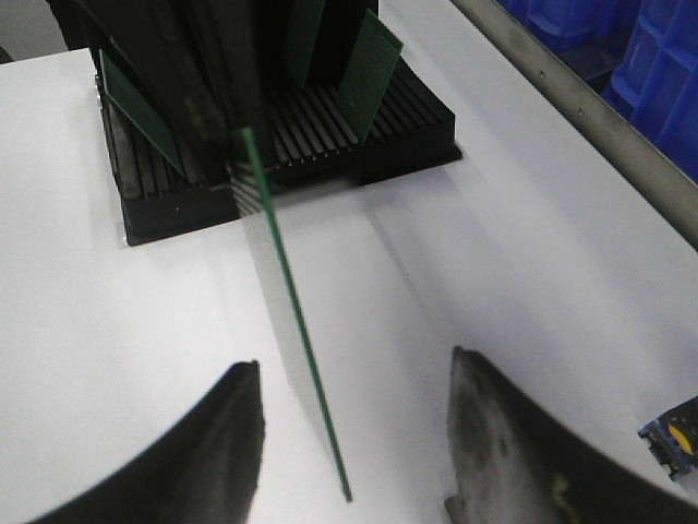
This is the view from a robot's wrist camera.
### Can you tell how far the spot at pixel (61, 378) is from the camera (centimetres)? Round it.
32 centimetres

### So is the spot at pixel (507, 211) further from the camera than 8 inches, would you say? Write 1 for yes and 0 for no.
1

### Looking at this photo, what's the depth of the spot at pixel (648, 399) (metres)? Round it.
0.32 metres

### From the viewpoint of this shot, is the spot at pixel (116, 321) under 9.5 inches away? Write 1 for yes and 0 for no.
0

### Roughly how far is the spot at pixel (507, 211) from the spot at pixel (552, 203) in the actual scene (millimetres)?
37 millimetres

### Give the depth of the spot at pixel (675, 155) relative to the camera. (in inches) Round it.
16 inches

